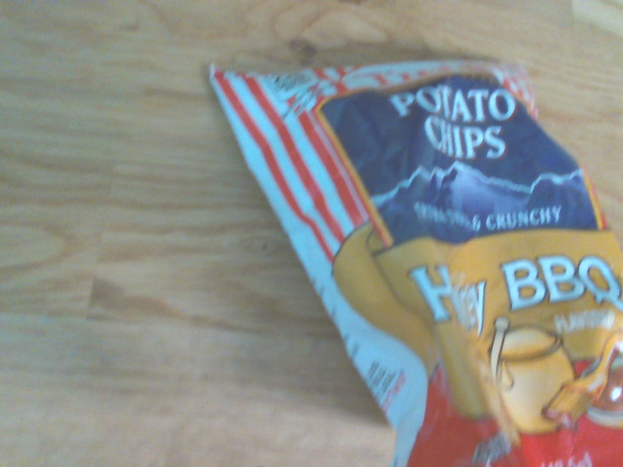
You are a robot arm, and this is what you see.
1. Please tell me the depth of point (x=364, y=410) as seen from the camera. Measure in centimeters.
Roughly 24.2 cm.
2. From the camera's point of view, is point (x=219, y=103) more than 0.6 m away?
Nope
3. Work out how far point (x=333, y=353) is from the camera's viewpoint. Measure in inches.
I'd estimate 9.7 in.
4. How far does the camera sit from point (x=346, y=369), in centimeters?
About 24.5 cm.
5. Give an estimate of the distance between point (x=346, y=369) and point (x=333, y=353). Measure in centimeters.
About 0.8 cm apart.
